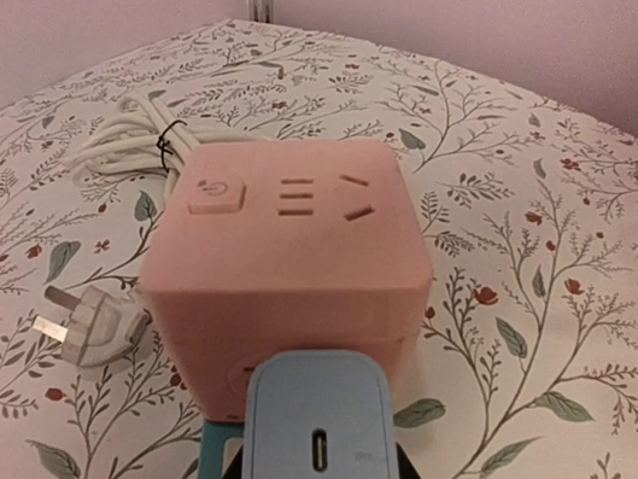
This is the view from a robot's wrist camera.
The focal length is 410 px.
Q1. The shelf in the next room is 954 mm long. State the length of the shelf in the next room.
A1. 954 mm

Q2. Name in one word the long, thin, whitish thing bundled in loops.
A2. cord

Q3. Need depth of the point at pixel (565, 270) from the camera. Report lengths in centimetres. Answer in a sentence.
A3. Looking through the camera, the point at pixel (565, 270) is about 20.2cm away.

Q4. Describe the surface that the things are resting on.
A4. They rest on a pale cloth-like surface printed with leafy branches and small red flowers.

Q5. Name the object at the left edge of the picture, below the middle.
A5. a white power plug

